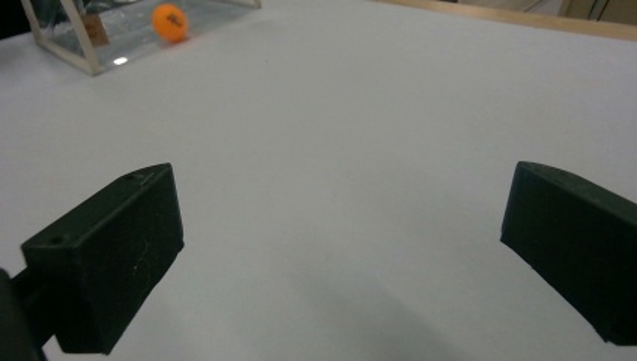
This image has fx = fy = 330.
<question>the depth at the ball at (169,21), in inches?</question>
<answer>15.4 in</answer>
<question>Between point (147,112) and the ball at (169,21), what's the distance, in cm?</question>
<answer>17.0 cm</answer>
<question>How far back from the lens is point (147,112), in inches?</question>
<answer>11.3 in</answer>
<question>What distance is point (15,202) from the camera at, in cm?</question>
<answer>21.5 cm</answer>
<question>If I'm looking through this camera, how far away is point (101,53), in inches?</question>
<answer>14.8 in</answer>
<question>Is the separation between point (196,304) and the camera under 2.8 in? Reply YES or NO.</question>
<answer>NO</answer>
